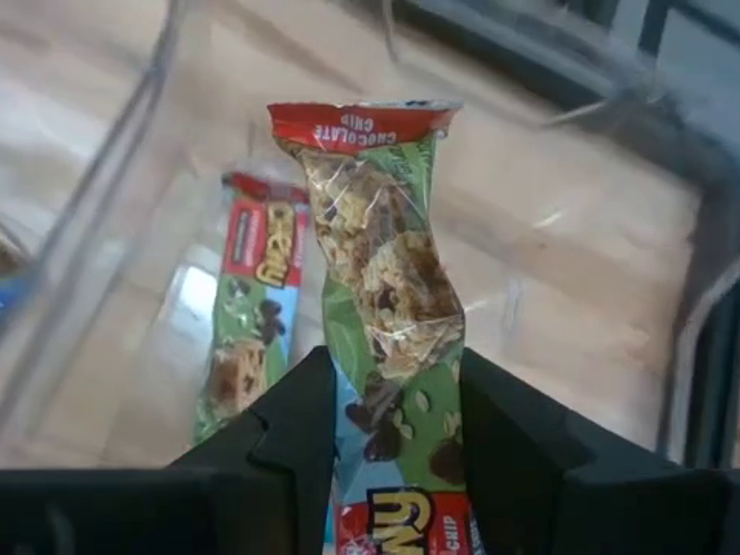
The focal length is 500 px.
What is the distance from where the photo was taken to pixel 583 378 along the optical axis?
24.2 cm

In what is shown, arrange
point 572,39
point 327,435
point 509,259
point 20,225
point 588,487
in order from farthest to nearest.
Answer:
point 572,39
point 509,259
point 20,225
point 327,435
point 588,487

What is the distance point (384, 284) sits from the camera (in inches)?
3.71

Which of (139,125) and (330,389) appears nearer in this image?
(330,389)

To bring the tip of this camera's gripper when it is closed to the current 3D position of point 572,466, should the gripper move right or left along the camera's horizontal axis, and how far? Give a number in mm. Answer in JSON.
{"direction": "right", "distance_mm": 20}

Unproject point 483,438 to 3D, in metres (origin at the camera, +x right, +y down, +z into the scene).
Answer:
(0.018, 0.026, 0.082)

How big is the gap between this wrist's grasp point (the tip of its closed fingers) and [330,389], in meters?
0.026

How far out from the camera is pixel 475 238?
24.3cm

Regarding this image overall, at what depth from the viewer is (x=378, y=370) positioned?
93 mm

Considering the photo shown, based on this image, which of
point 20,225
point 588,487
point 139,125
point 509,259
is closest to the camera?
point 588,487

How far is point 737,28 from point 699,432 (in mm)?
260

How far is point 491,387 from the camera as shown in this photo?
0.085 metres

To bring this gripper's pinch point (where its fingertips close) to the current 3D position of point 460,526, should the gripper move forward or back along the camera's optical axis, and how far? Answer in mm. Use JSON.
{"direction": "back", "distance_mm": 21}

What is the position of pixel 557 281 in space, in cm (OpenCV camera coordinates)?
(9.1, 0.2, 25.1)

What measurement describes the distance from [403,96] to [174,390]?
0.569 ft

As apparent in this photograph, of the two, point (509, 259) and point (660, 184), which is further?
point (660, 184)

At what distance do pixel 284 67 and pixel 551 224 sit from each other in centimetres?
15.2

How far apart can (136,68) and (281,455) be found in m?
0.212

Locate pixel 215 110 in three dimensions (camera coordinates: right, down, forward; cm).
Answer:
(-6.9, -7.5, 22.0)

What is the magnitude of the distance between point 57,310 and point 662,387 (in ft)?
0.901

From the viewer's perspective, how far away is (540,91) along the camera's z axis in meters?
0.276

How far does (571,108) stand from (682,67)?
3.32 inches

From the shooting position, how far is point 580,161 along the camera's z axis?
273 millimetres

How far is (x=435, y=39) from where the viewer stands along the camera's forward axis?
26.5 centimetres

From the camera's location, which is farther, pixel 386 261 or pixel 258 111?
pixel 258 111

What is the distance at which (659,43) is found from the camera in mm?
302

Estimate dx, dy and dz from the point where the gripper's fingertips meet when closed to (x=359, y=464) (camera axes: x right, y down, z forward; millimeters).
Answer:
(-6, 14, -19)
